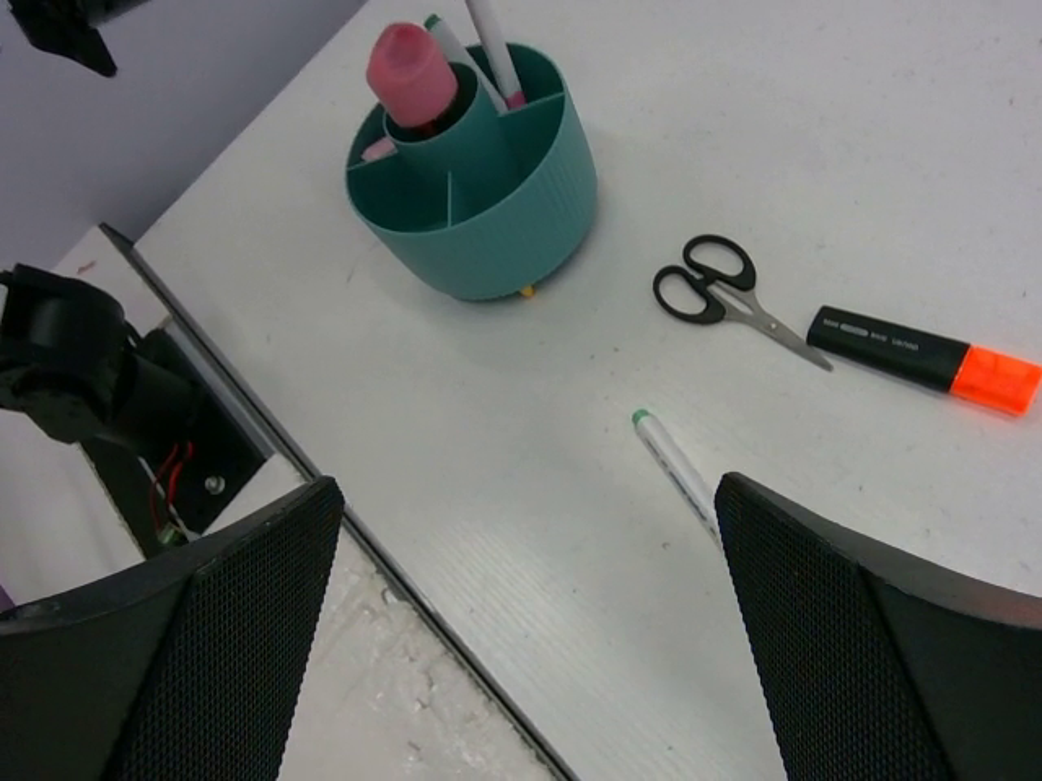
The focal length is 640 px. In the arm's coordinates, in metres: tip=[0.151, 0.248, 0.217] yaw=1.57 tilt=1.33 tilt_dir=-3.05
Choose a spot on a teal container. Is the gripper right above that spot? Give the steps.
Teal container: at (476, 239)
Where the gripper would land: (679, 596)
Offset right in the picture ≈ -0.082 m
Offset up in the picture ≈ 0.188 m
Picture right, in the arm's axes = (cos(yaw), sin(yaw)) = (cos(1.57), sin(1.57)) = (0.001, 1.000)
Picture up, in the arm's axes = (-sin(yaw), cos(yaw)) = (-1.000, 0.001)
Move = offset right × picture right + offset up × picture up = -0.082 × (0.001, 1.000) + 0.188 × (-1.000, 0.001) = (-0.188, -0.082) m
Goal = tip + move = (0.151, 0.248) + (-0.188, -0.082) = (-0.037, 0.166) m
Distance to move = √((-0.188)² + (-0.082)²) = 0.205 m
Lined up (within 0.02 m)? 0.205 ≥ 0.02, so no
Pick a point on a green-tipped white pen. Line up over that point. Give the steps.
Green-tipped white pen: at (648, 427)
Where the gripper would land: (679, 596)
Offset right in the picture ≈ -0.007 m
Offset up in the picture ≈ 0.091 m
Picture right, in the arm's axes = (cos(yaw), sin(yaw)) = (cos(1.57), sin(1.57)) = (0.001, 1.000)
Picture up, in the arm's axes = (-sin(yaw), cos(yaw)) = (-1.000, 0.001)
Move = offset right × picture right + offset up × picture up = -0.007 × (0.001, 1.000) + 0.091 × (-1.000, 0.001) = (-0.091, -0.007) m
Goal = tip + move = (0.151, 0.248) + (-0.091, -0.007) = (0.060, 0.241) m
Distance to move = √((-0.091)² + (-0.007)²) = 0.091 m
Lined up already (within 0.02 m)? 0.091 ≥ 0.02, so no
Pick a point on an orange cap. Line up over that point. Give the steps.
Orange cap: at (997, 381)
Where the gripper would land: (679, 596)
Offset right in the picture ≈ 0.161 m
Offset up in the picture ≈ 0.088 m
Picture right, in the arm's axes = (cos(yaw), sin(yaw)) = (cos(1.57), sin(1.57)) = (0.001, 1.000)
Picture up, in the arm's axes = (-sin(yaw), cos(yaw)) = (-1.000, 0.001)
Move = offset right × picture right + offset up × picture up = 0.161 × (0.001, 1.000) + 0.088 × (-1.000, 0.001) = (-0.088, 0.161) m
Goal = tip + move = (0.151, 0.248) + (-0.088, 0.161) = (0.063, 0.409) m
Distance to move = √((-0.088)² + 0.161²) = 0.183 m
Lined up already (within 0.02 m)? 0.183 ≥ 0.02, so no
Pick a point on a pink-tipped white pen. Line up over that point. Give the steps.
Pink-tipped white pen: at (494, 44)
Where the gripper would land: (679, 596)
Offset right in the picture ≈ -0.058 m
Offset up in the picture ≈ 0.297 m
Picture right, in the arm's axes = (cos(yaw), sin(yaw)) = (cos(1.57), sin(1.57)) = (0.001, 1.000)
Picture up, in the arm's axes = (-sin(yaw), cos(yaw)) = (-1.000, 0.001)
Move = offset right × picture right + offset up × picture up = -0.058 × (0.001, 1.000) + 0.297 × (-1.000, 0.001) = (-0.297, -0.058) m
Goal = tip + move = (0.151, 0.248) + (-0.297, -0.058) = (-0.146, 0.190) m
Distance to move = √((-0.297)² + (-0.058)²) = 0.303 m
Lined up already (within 0.02 m)? 0.303 ≥ 0.02, so no
